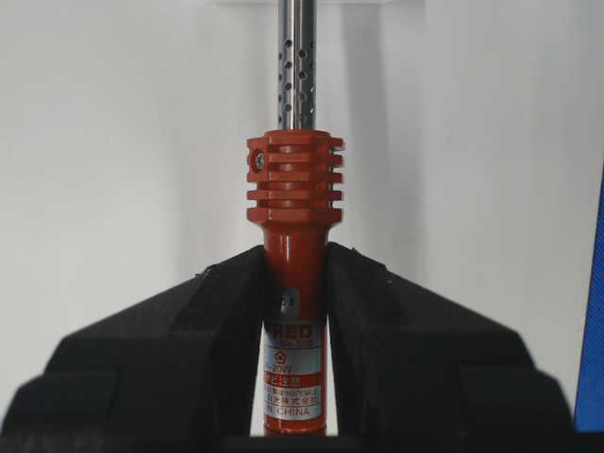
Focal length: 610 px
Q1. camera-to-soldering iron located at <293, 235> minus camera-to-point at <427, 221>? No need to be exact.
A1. About -7 cm

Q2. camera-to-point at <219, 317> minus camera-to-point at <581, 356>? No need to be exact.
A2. About -15 cm

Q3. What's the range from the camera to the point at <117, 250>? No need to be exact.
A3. About 20 cm

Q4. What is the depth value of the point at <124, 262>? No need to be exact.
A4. About 20 cm

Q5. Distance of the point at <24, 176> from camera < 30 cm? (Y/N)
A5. Y

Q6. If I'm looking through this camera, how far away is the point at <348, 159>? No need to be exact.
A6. About 21 cm

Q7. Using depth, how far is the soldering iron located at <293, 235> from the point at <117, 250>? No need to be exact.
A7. About 8 cm

